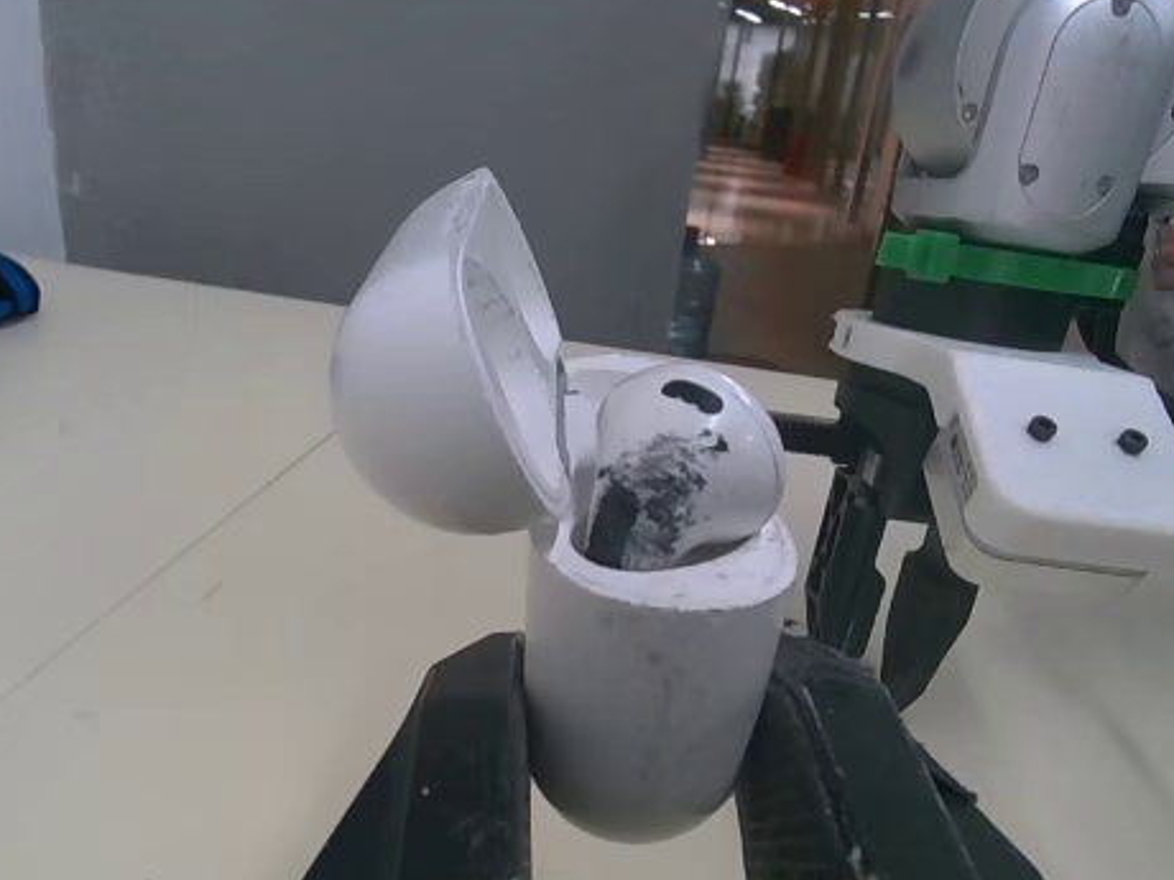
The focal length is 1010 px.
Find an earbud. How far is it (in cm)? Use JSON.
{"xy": [692, 462], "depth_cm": 7.3}
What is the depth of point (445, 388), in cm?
6.7
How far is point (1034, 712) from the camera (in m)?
0.304
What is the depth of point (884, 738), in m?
0.071
